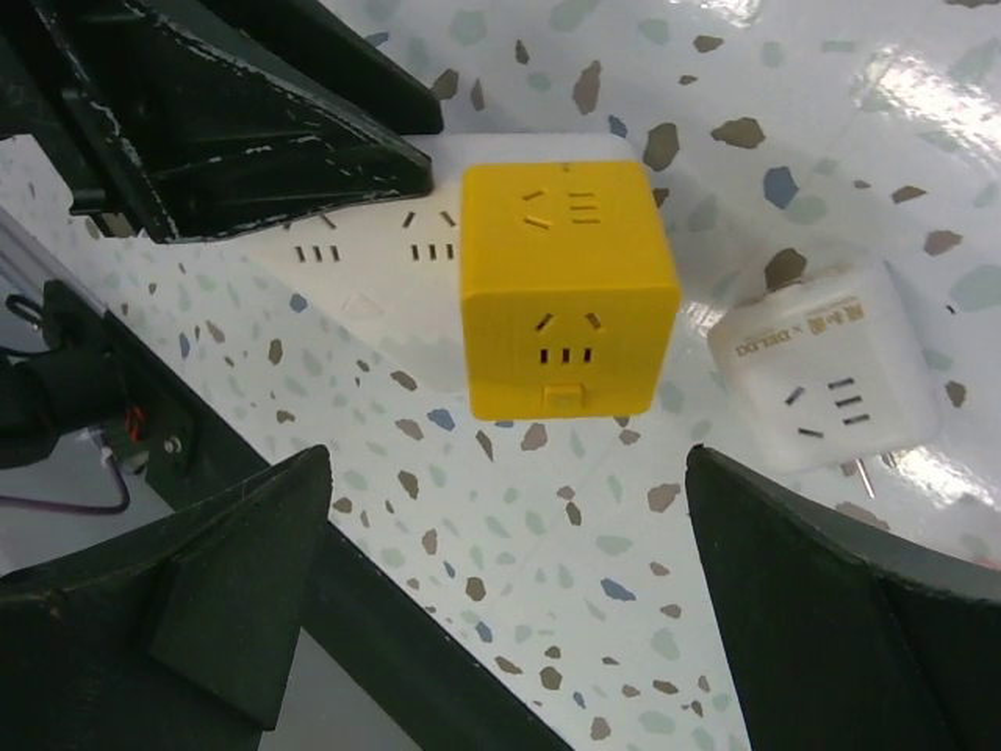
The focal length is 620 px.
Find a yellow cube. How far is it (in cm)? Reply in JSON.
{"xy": [571, 290], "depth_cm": 15.7}
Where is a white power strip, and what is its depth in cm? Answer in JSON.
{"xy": [377, 266], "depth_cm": 21.6}
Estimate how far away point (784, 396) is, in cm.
20.1
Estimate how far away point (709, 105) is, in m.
0.237
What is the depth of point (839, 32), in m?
0.210
